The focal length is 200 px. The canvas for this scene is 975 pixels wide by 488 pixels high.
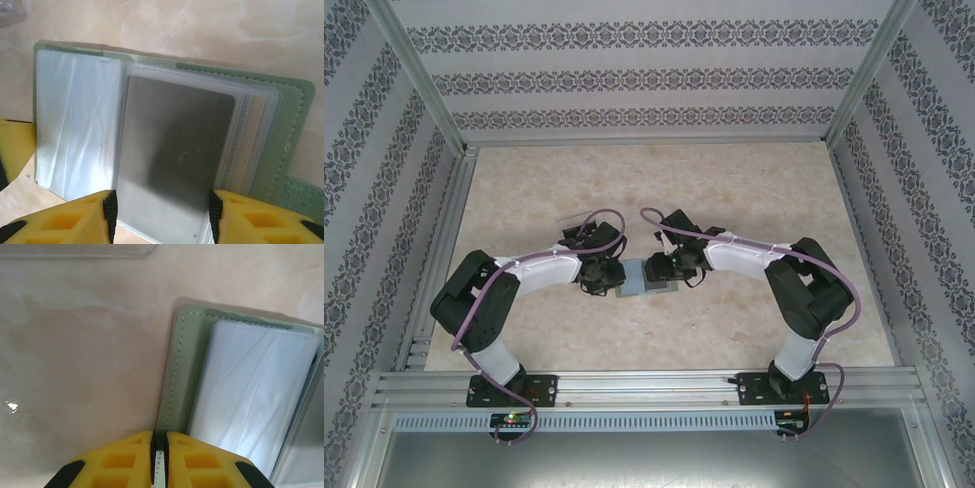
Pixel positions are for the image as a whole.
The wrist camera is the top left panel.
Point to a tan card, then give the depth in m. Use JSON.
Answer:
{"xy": [248, 140], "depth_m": 0.087}

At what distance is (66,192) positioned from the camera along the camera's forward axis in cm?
13.9

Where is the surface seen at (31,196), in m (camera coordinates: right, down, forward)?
(-0.110, 0.060, 0.165)

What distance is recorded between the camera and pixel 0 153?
0.352 feet

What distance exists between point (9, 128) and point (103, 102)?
0.183 ft

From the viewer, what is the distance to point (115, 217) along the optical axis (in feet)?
0.300

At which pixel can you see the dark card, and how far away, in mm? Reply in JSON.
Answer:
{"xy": [177, 153], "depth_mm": 100}

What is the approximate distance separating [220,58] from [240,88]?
17mm

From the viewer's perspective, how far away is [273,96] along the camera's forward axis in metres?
0.083

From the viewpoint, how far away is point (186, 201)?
0.103 metres

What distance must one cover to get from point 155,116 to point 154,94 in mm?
11

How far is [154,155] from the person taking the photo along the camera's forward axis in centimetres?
10.6

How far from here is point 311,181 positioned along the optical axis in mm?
85

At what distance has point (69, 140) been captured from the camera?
12.9 centimetres

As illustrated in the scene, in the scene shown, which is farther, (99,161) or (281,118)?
(99,161)

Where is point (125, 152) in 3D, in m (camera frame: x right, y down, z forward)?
(-0.021, 0.016, 0.113)

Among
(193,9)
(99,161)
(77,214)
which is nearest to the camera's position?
(77,214)

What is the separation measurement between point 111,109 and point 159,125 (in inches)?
1.17

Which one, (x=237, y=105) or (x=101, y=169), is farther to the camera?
(x=101, y=169)
